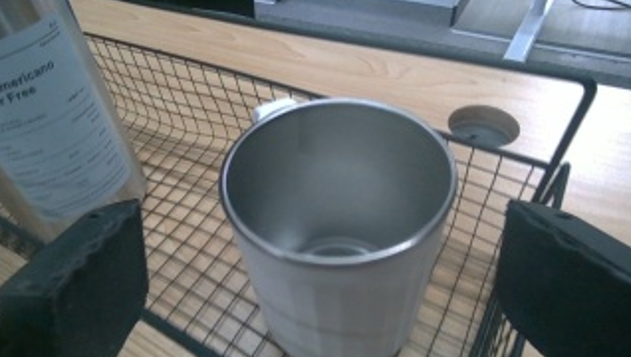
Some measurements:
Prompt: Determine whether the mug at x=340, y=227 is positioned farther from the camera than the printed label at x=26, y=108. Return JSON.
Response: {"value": true}

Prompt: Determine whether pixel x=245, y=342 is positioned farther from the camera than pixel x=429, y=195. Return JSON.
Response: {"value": true}

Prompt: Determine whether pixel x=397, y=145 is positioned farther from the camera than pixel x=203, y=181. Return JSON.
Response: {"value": false}

